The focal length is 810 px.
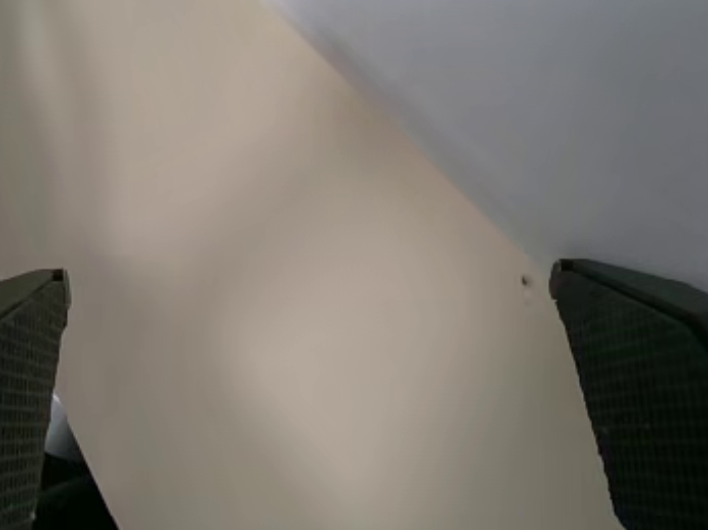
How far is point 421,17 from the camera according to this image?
0.372ft

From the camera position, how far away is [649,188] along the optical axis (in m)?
0.096

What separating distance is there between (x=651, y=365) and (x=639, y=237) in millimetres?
20

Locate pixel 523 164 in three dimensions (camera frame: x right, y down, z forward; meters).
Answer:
(0.021, -0.013, 0.104)

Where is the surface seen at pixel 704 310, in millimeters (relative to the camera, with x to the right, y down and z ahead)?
(32, 4, 78)

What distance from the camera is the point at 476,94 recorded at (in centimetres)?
10.8

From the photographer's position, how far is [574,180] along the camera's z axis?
0.100m

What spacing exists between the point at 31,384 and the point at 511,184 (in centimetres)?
6.3

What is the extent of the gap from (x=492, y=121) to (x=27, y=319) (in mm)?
62

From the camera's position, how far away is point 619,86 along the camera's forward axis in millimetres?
98

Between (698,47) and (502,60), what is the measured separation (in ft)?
0.075

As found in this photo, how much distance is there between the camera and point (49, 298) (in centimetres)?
9.3

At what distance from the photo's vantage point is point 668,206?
0.312 ft

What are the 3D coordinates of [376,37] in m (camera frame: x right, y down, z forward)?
(0.003, -0.033, 0.118)

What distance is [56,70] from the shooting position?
0.766 ft

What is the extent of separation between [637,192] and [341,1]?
0.053 metres

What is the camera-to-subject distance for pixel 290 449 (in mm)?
158
